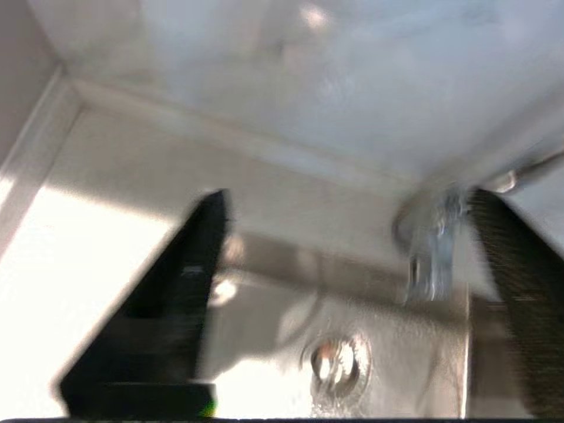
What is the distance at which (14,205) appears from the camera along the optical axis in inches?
15.90

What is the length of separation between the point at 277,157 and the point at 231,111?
8.4 centimetres

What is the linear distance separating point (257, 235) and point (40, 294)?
8.56 inches

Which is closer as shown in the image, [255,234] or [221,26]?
[221,26]

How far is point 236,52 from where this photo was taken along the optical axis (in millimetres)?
327

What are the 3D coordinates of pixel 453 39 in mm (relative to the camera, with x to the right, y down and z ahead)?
(121, -122, 260)

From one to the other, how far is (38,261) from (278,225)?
24.1cm

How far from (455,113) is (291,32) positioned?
0.161 m

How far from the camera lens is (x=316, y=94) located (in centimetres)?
35.3

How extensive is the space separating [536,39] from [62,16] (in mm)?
377

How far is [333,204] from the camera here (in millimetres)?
469

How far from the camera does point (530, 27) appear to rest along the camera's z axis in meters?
0.236

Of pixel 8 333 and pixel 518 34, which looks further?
pixel 8 333

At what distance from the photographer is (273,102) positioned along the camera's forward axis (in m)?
0.380

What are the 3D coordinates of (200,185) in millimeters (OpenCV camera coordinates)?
(-92, -30, 449)

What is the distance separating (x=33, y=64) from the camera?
1.346 ft

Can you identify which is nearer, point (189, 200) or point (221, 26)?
point (221, 26)

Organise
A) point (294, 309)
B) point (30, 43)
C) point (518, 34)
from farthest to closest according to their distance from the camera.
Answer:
point (294, 309) > point (30, 43) > point (518, 34)

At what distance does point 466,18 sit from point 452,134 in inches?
5.25

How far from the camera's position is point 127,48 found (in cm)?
36.0

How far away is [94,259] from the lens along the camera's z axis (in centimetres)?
40.0

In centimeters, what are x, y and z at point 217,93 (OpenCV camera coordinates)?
(-6.4, -11.8, 38.9)

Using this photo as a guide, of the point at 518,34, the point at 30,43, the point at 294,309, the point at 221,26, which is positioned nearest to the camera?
the point at 518,34
